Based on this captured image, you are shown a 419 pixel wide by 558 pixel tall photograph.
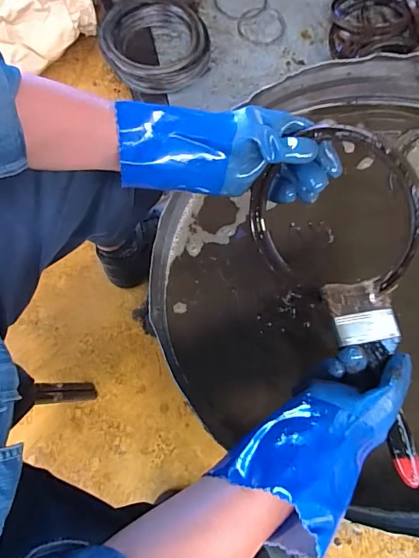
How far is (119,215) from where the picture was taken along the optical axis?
1.755 feet

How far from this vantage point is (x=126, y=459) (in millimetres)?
773

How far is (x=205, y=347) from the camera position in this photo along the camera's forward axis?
0.533 metres

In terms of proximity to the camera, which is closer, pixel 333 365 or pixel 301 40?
pixel 333 365

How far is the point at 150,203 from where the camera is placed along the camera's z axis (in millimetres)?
694

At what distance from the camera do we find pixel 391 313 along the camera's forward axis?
1.392ft

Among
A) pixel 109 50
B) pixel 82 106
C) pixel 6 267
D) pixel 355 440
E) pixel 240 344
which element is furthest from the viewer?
pixel 109 50

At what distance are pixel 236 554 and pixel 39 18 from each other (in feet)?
3.351

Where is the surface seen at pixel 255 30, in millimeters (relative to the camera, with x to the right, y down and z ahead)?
(104, -565, 969)

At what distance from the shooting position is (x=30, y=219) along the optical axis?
0.452 meters

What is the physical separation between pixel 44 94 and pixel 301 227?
33.9cm

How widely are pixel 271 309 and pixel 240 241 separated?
9.8cm

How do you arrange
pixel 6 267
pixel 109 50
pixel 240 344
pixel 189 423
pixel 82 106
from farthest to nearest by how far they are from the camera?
pixel 109 50 → pixel 189 423 → pixel 240 344 → pixel 6 267 → pixel 82 106

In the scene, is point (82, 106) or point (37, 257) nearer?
point (82, 106)

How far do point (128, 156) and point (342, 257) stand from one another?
29.7cm

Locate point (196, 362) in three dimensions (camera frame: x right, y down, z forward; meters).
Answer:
(-0.016, 0.105, 0.531)

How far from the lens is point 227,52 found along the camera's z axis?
3.156 feet

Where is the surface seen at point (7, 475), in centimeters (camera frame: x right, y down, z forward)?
(-12.2, 11.8, 25.4)

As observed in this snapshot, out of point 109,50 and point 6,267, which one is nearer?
point 6,267

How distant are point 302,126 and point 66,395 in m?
0.561

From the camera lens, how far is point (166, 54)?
0.946m

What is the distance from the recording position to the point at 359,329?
41.1 cm

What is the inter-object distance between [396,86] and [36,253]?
20.03 inches
